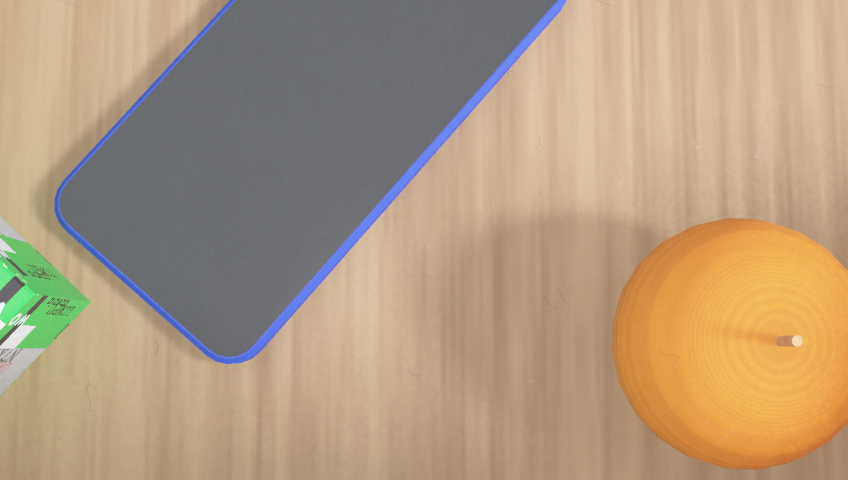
(1) From where this photo was taken, how far away is the point at column 345, row 186?
Solution: The depth is 28.5 centimeters.
(2) From where this photo was taken, how far away is the point at column 218, row 300?
Solution: The depth is 28.1 centimeters.
(3) From where this photo was taken, how far away is the point at column 746, row 359?
Solution: The depth is 23.0 centimeters.
(4) From where this photo was taken, how far away is the point at column 340, row 261?
Solution: The depth is 29.1 centimeters.
(5) From where this photo was taken, how far away is the point at column 678, row 286?
Solution: The depth is 24.0 centimeters.
(6) From where this photo was taken, how far away is the point at column 631, row 435?
Solution: The depth is 28.6 centimeters.
(7) Does the point at column 663, row 330 fall at a range of less than 10 centimeters from the camera? Reply YES or NO.
Solution: NO.
